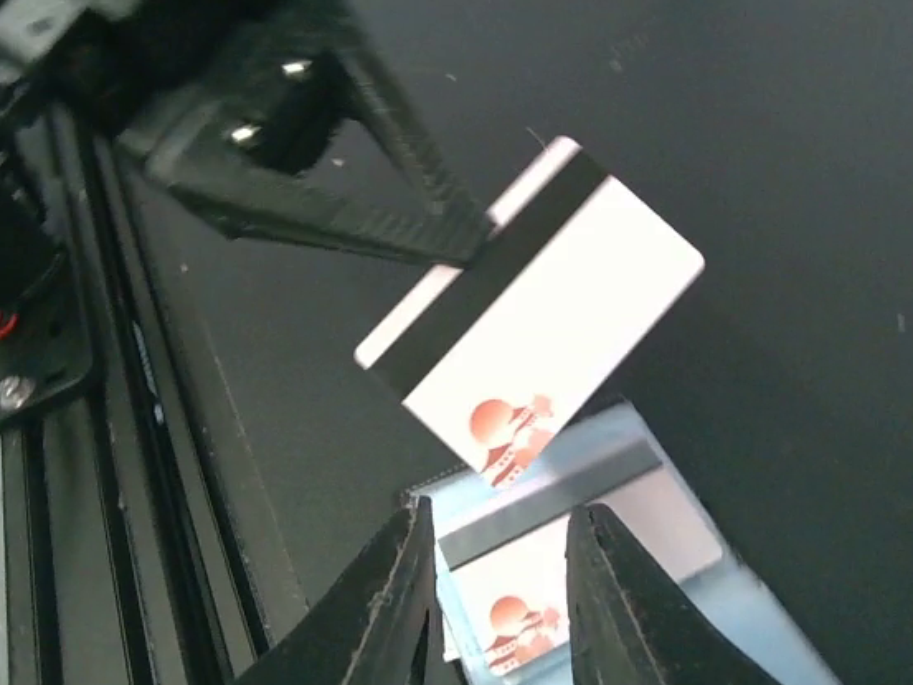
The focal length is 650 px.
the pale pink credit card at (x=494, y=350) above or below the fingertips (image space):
above
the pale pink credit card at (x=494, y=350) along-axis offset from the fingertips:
3.1 inches
